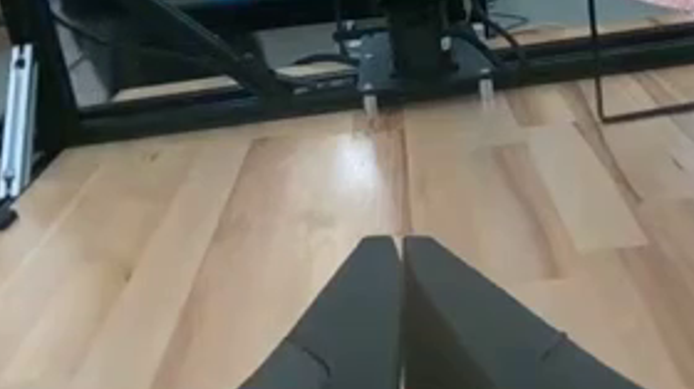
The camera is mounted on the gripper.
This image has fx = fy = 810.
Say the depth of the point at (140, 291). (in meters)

Its depth is about 0.511 m.

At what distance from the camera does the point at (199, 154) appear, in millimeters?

Its depth is about 723 mm.

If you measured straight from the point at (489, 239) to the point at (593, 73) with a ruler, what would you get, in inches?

About 12.5 in.

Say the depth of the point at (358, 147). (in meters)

Approximately 0.677 m.

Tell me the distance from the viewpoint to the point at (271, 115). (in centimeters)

Approximately 77.8 cm.

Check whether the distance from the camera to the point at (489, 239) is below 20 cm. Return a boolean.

false

